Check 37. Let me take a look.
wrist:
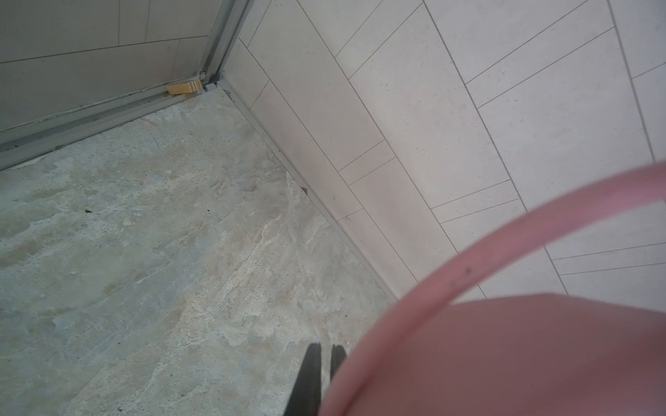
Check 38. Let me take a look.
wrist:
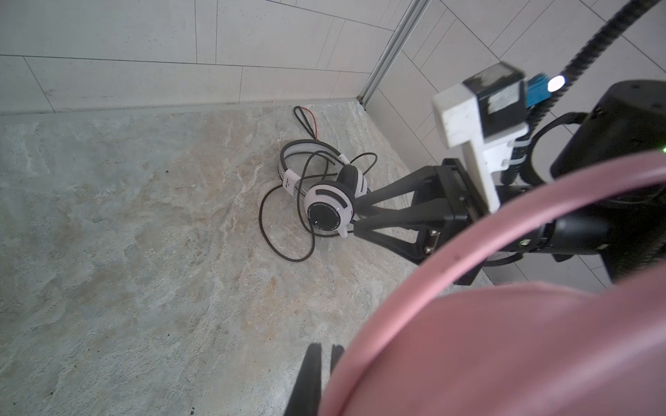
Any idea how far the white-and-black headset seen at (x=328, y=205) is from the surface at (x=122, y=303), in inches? Roughly 12.8 in.
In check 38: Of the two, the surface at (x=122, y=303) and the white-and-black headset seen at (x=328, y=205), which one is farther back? The white-and-black headset seen at (x=328, y=205).
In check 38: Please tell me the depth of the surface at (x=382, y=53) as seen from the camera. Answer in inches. Roughly 28.7 in.
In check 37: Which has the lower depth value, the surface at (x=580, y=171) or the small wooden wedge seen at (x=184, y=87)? The surface at (x=580, y=171).
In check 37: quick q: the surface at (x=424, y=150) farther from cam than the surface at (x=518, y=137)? Yes.
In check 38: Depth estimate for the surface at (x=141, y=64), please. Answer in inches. Roughly 16.5 in.
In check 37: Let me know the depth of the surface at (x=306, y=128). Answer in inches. Roughly 18.7 in.
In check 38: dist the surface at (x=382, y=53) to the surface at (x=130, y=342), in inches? Roughly 34.7 in.
